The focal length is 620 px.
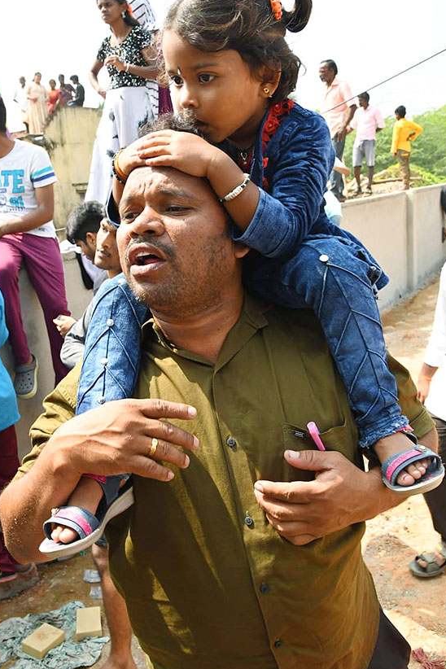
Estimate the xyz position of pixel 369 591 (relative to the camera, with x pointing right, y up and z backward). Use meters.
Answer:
(0.49, -0.85, -2.06)

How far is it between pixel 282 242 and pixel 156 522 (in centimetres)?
82

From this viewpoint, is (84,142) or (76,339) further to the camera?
(84,142)

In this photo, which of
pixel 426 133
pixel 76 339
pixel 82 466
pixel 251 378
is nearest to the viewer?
pixel 82 466

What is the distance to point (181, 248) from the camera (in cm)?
157

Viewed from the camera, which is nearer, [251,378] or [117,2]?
[251,378]

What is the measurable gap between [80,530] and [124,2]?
4591 mm

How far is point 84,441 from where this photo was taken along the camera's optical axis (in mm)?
1458

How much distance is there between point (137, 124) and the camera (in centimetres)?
491

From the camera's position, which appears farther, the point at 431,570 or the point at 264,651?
the point at 431,570

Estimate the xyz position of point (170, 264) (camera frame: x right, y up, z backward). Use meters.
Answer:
(-0.13, 0.18, -1.57)

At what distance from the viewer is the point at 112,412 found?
146 centimetres

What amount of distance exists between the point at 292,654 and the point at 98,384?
89cm

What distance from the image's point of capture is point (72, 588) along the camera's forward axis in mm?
4368

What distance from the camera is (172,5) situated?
1.93 meters

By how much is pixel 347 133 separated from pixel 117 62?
28.7 feet

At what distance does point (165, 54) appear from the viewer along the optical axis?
189cm

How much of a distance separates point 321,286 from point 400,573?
3.46 metres

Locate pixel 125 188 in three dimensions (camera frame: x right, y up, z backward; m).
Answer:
(-0.26, 0.39, -1.64)

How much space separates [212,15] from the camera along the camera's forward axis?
70.9 inches

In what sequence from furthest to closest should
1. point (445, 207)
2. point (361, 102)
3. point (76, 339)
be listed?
point (445, 207)
point (361, 102)
point (76, 339)

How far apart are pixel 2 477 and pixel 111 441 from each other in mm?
3124

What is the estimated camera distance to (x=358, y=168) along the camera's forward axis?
1503 cm
